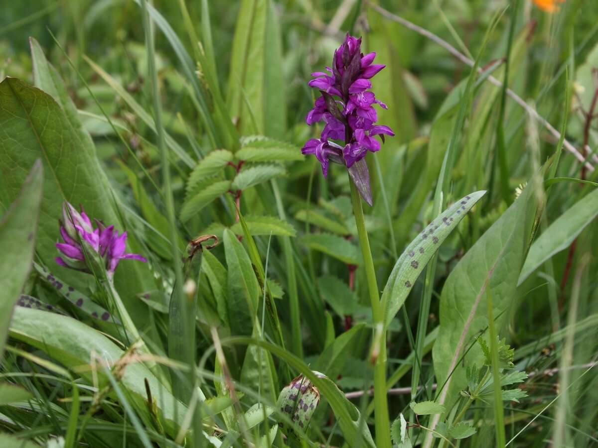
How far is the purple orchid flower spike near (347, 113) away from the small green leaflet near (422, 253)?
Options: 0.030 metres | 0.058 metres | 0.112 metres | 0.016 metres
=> 0.058 metres
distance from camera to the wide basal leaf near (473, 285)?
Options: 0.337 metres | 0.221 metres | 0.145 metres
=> 0.337 metres
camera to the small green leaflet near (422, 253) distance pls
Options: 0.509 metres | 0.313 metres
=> 0.313 metres
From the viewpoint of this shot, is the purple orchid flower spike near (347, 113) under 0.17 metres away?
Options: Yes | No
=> No
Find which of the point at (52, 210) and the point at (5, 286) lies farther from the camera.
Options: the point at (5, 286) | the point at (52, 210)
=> the point at (52, 210)
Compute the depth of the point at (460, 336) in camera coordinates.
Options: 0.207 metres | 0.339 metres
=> 0.339 metres
